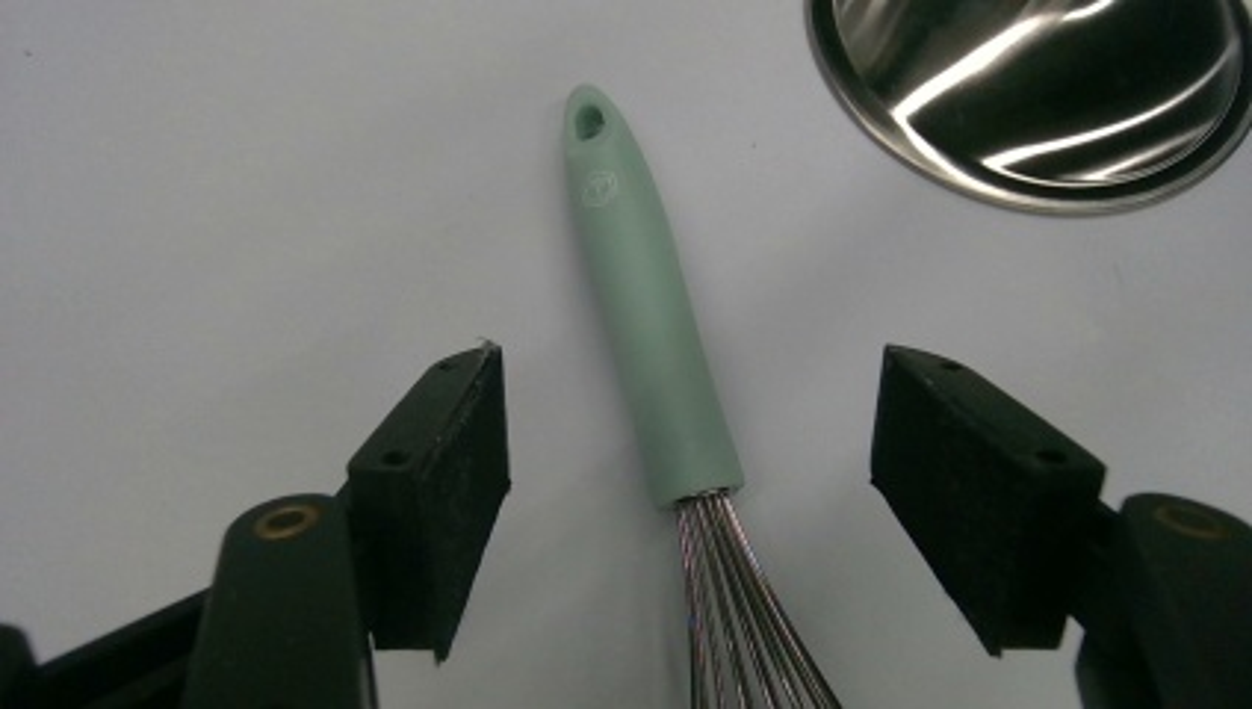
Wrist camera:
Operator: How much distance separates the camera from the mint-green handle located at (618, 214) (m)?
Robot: 0.166 meters
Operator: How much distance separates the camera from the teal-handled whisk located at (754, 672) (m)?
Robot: 0.132 meters
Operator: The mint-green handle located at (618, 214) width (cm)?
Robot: 2.2 centimeters
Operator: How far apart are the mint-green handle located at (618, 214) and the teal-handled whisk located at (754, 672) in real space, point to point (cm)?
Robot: 11.1 centimeters
